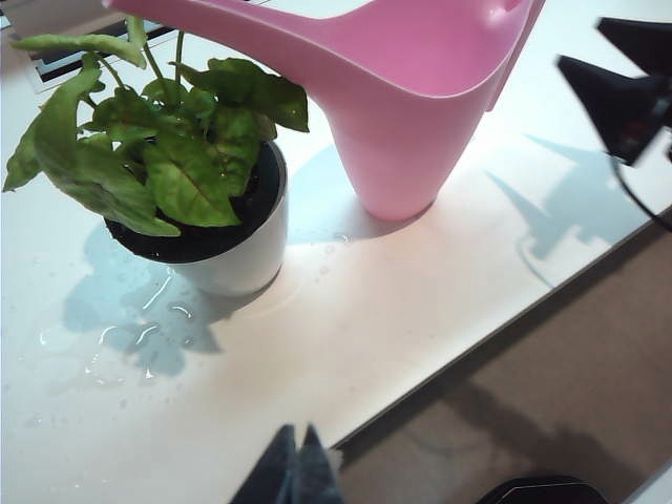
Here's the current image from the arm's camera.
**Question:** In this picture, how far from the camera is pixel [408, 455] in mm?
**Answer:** 862 millimeters

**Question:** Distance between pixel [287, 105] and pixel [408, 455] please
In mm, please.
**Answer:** 743 millimeters

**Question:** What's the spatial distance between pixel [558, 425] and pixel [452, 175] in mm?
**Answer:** 612 millimeters

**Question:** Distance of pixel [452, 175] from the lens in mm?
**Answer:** 528 millimeters

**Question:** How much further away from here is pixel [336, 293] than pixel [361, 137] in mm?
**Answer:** 106 millimeters

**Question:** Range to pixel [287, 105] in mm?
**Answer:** 294 millimeters

